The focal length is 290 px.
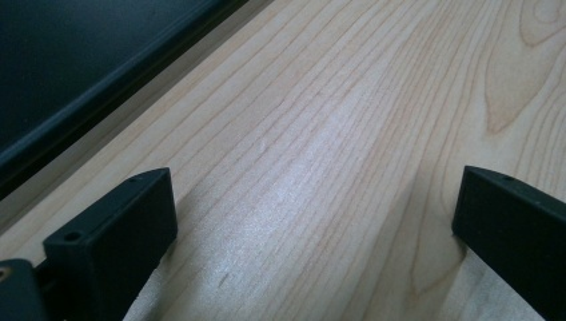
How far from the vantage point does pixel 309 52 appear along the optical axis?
15.5 centimetres

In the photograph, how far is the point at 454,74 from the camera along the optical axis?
0.486ft

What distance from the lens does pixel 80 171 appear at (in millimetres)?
117

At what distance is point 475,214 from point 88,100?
0.16 m

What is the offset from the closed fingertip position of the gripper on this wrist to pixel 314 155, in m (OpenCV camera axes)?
(0.004, -0.010, 0.014)

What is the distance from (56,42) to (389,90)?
170mm

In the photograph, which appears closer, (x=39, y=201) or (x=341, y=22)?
(x=39, y=201)

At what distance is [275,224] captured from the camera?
0.12m

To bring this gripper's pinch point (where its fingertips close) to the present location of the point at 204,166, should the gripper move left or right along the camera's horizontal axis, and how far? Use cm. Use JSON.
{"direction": "left", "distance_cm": 4.3}

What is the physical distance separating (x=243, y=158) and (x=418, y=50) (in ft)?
0.37

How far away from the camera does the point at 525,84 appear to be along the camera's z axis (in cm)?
14.5

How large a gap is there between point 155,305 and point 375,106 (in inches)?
4.75

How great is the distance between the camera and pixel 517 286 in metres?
0.07

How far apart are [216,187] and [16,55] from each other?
123 millimetres

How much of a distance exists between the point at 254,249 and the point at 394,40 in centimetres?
13.2

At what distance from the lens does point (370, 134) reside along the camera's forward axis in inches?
5.21

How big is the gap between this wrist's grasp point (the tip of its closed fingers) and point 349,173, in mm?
21

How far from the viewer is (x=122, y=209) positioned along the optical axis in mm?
65

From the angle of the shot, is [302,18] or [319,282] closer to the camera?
[319,282]

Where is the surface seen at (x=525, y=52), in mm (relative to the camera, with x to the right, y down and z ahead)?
(130, -58, 155)

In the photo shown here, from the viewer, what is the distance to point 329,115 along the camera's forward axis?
13.7cm

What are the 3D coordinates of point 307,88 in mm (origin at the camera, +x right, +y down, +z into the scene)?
(12, -36, 144)

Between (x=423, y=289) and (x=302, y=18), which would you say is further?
(x=302, y=18)

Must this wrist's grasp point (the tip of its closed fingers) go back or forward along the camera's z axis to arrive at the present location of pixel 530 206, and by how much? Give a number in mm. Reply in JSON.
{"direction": "back", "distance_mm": 47}

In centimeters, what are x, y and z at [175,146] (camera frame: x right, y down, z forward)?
(-4.8, -0.6, 13.0)
